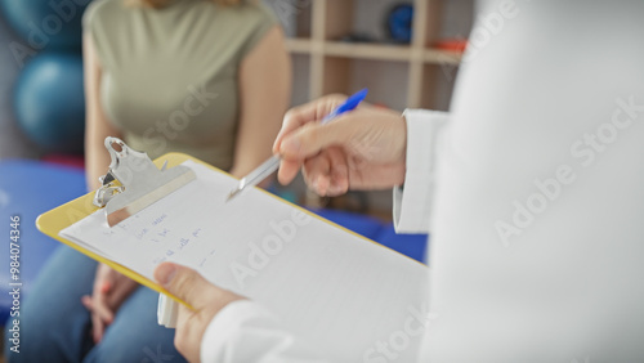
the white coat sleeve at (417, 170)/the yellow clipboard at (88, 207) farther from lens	the white coat sleeve
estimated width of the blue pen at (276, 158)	1.0 cm
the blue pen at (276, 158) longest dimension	14.1 cm
